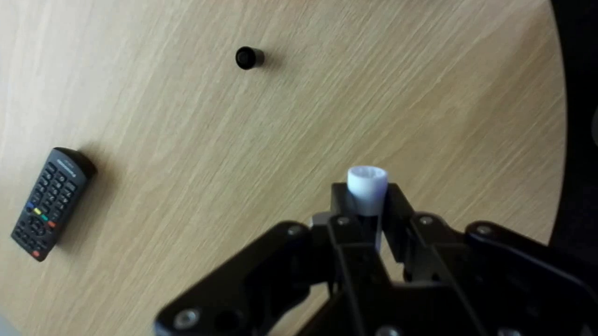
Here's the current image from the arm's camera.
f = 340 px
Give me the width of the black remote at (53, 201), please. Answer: The span of the black remote at (53, 201) from edge to edge is 52 millimetres.
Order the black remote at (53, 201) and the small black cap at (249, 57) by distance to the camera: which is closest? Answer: Looking at the black remote at (53, 201) and the small black cap at (249, 57), the camera sits closer to the small black cap.
